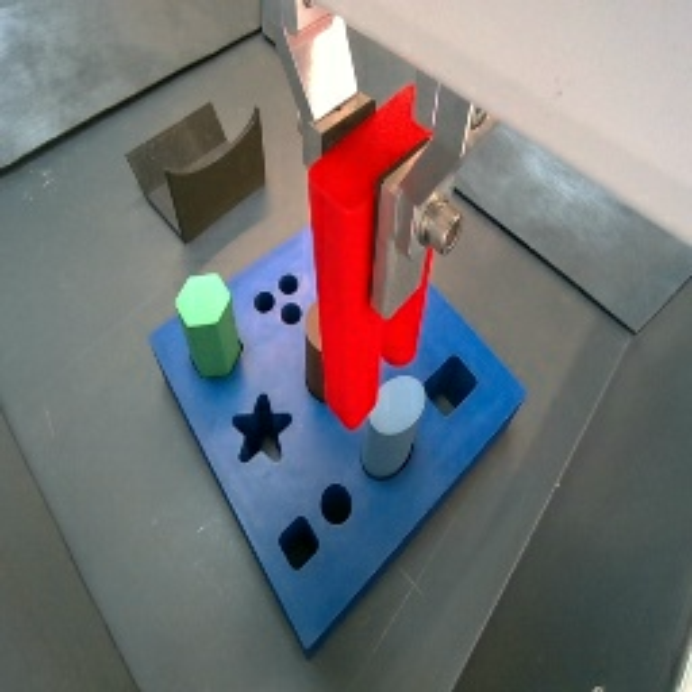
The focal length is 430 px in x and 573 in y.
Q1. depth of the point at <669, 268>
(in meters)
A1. 0.428 m

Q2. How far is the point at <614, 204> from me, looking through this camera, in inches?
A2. 17.8 in

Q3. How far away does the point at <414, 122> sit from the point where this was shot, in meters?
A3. 0.133 m

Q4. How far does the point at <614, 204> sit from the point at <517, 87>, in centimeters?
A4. 47.7 cm

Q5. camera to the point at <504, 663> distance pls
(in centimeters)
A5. 27.5 cm

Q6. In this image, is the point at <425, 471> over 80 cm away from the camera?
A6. no

